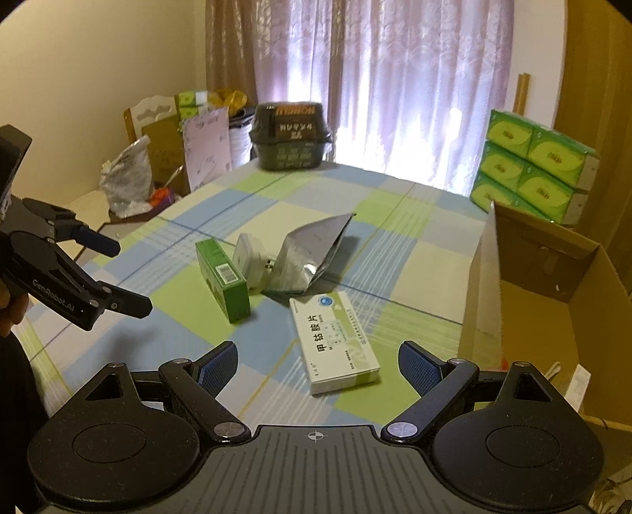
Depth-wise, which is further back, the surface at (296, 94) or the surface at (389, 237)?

the surface at (296, 94)

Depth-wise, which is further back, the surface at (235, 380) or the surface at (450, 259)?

the surface at (450, 259)

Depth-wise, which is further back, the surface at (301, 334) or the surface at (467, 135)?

the surface at (467, 135)

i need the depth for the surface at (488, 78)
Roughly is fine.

102cm

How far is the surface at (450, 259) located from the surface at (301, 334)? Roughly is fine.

31cm

